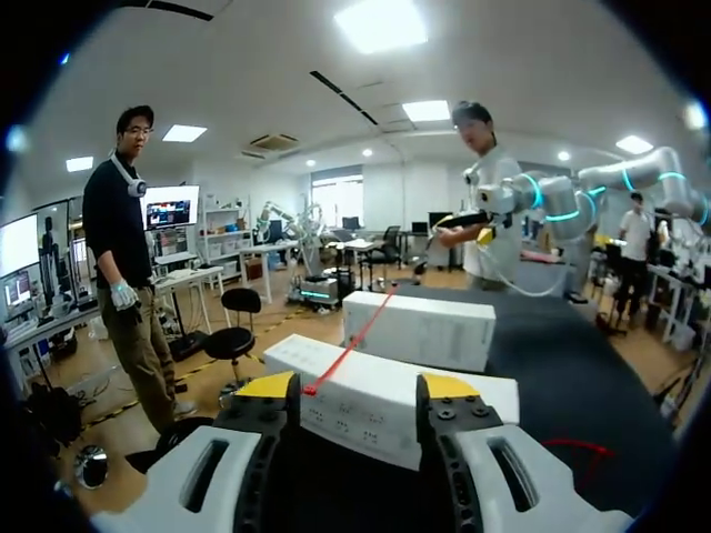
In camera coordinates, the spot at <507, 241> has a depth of 0.87 m.
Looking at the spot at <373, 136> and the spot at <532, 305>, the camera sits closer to the spot at <532, 305>.
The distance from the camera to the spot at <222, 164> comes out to 3.91 m.
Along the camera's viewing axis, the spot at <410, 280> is 2.52 m out.
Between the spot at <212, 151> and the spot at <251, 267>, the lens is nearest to the spot at <212, 151>.
